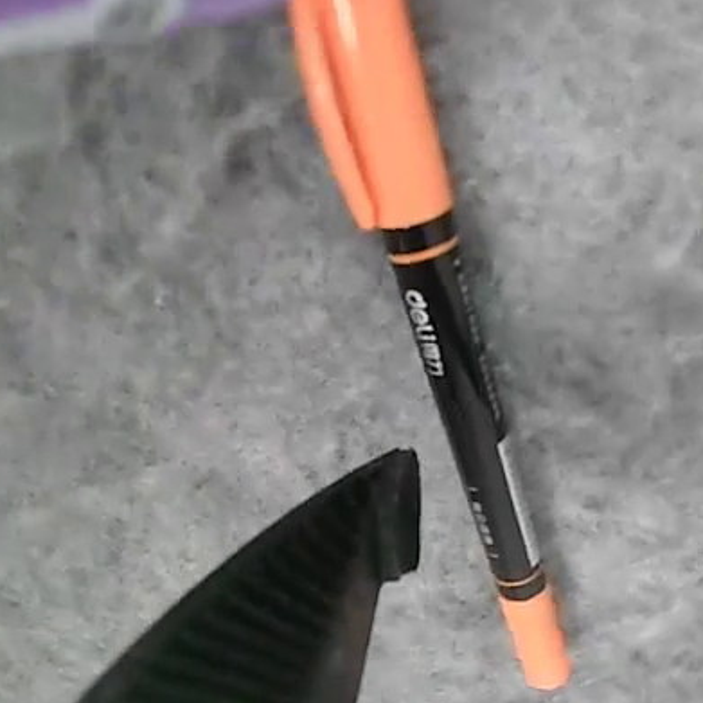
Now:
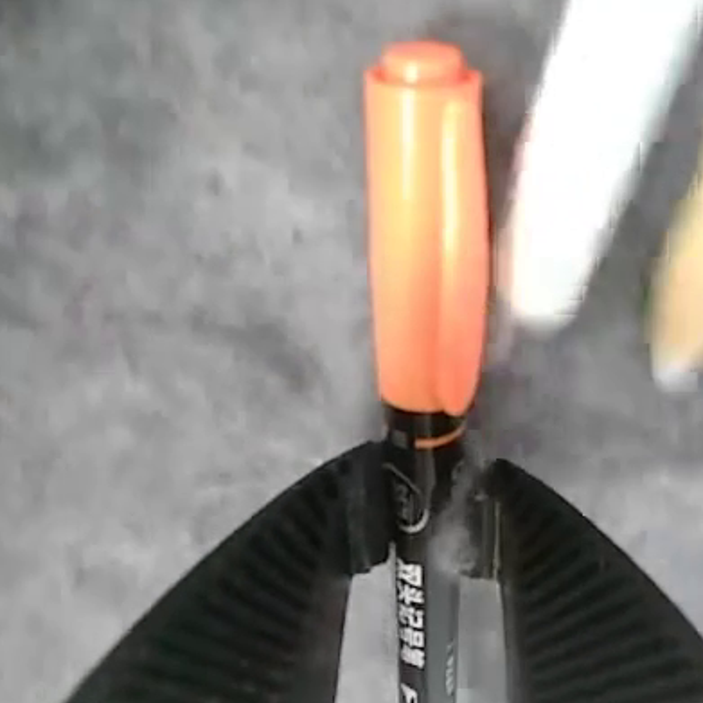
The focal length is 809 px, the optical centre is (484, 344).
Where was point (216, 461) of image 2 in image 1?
[405, 352]
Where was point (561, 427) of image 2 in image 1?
out of view
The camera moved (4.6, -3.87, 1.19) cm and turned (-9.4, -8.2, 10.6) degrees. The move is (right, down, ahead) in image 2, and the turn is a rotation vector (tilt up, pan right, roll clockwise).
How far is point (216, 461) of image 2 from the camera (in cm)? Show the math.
Same point in image 1: (405, 352)
Lens distortion: small
Without the rotation = (405, 352) rotated by (9.4, 8.2, -10.6) degrees = (511, 223)
Disparity in x = 511 - 216 = 295 px
Pixels from centre = 511 - 484 = 27 px
Depth = (focal length × move right - pixels from centre × move ahead) / disparity = (809 × 4.6 - 27 × 1.19) / 295 = (3721.4 - 32.13) / 295 = 3689.27 / 295 = 12.5 cm
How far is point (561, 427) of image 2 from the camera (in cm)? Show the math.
Same point in image 1: out of view, so can't triangulate
Estimated depth ≈ 11.8 cm
